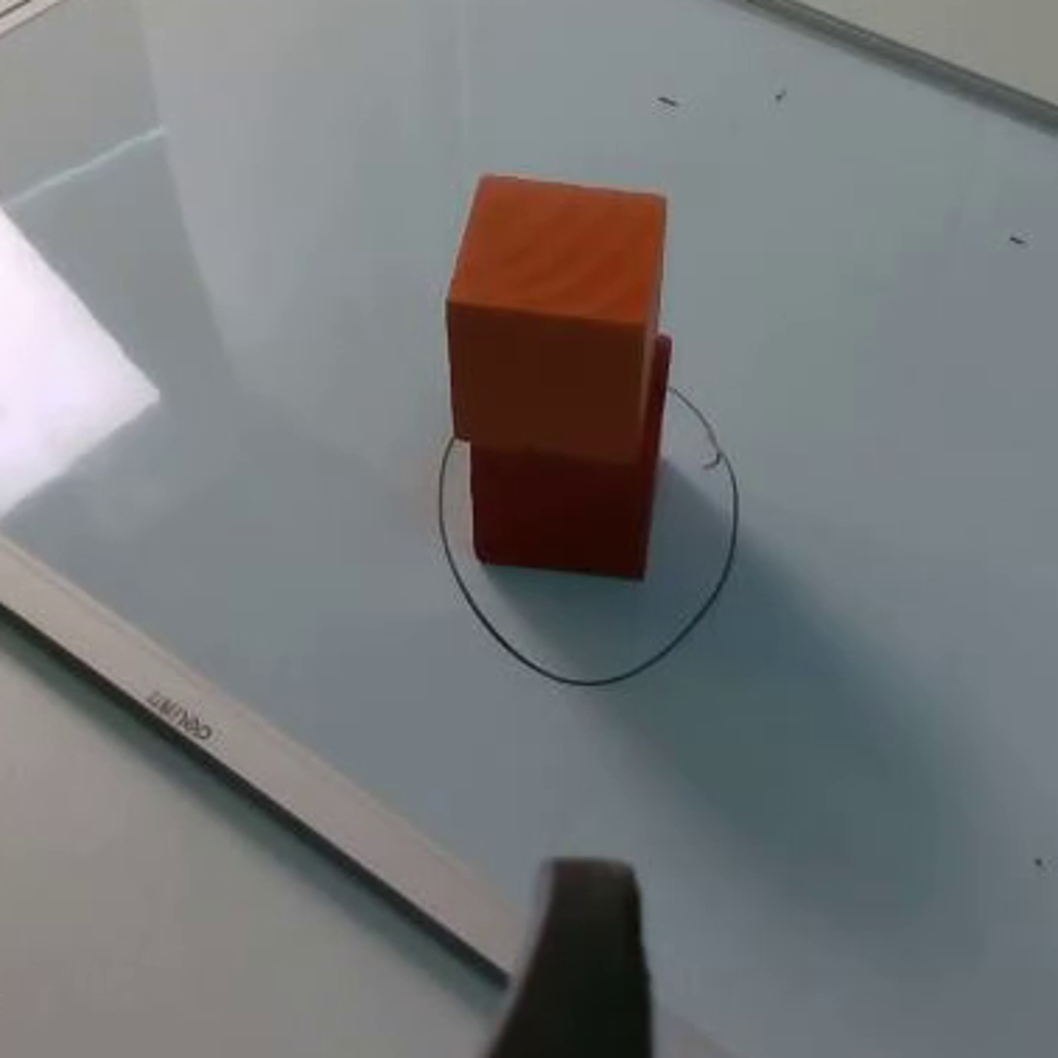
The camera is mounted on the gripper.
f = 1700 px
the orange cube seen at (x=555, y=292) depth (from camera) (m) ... 0.41
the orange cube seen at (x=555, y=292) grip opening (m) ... 0.05
